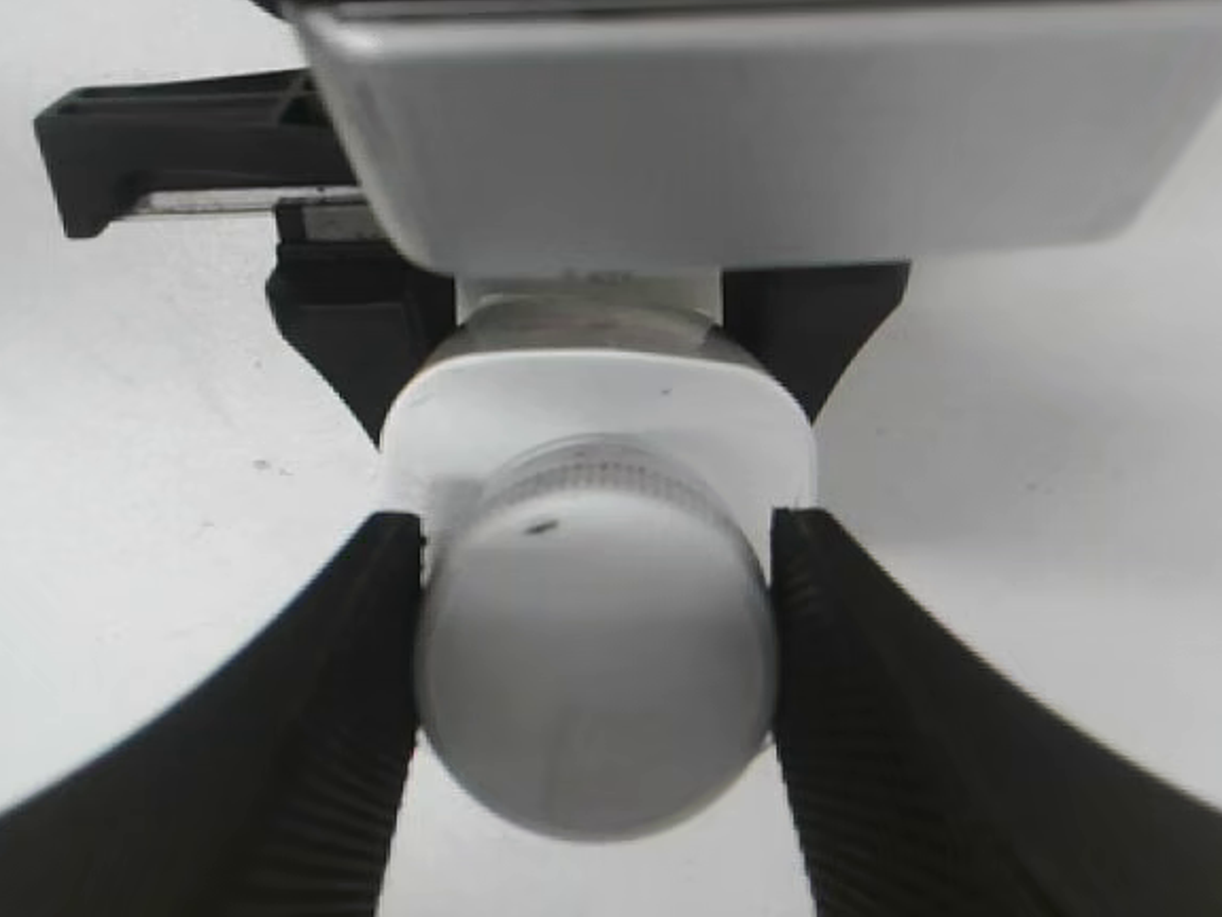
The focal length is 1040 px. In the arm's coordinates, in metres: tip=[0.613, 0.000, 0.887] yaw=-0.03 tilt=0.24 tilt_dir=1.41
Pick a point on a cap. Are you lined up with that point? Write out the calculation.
Cap: pixel (588, 631)
Where the gripper would land: (599, 587)
Error right in the picture ≈ -0.002 m
Error up in the picture ≈ 0.003 m
Picture right, in the arm's axes = (cos(yaw), sin(yaw)) = (cos(-0.03), sin(-0.03)) = (1.000, -0.030)
Picture up, in the arm's axes = (-sin(yaw), cos(yaw)) = (0.030, 1.000)
Move = error right · picture right + error up · picture up = -0.002 · (1.000, -0.030) + 0.003 · (0.030, 1.000) = (-0.002, 0.003) m
New position = tip + move = (0.613, 0.000) + (-0.002, 0.003) = (0.611, 0.003) m
Distance to move = √((-0.002)² + 0.003²) = 0.004 m
Lined up (within 0.02 m)? 0.004 < 0.02, so yes
